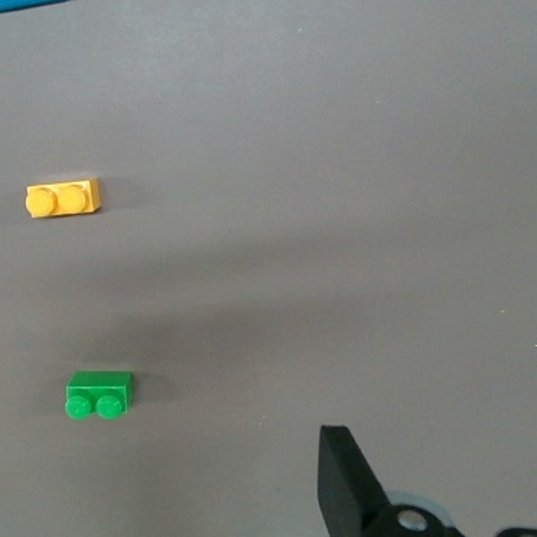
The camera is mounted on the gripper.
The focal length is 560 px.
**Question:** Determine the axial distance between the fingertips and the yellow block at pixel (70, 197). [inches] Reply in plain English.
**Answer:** Around 15 inches to go.

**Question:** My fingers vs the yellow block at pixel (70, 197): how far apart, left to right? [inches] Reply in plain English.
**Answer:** Looks like 4 inches to the left.

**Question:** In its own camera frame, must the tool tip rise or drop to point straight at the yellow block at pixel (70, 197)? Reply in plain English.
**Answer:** The answer is up.

